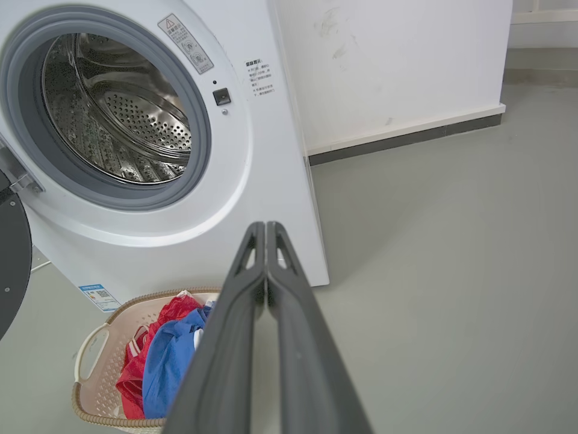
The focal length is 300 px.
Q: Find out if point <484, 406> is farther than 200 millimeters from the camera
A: Yes.
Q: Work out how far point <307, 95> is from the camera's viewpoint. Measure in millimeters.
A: Approximately 998 millimeters.
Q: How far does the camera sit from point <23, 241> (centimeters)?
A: Approximately 49 centimeters.
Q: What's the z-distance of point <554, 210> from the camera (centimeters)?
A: Approximately 76 centimeters.
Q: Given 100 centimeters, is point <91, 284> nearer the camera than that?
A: Yes.
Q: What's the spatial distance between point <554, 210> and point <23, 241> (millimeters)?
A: Approximately 1156 millimeters.
